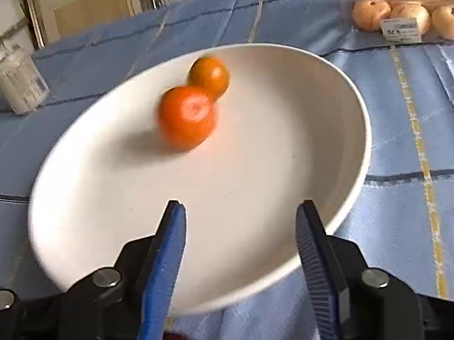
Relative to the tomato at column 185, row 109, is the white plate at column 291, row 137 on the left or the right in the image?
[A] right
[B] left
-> [A] right
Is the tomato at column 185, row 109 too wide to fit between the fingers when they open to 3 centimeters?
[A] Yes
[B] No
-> [A] Yes
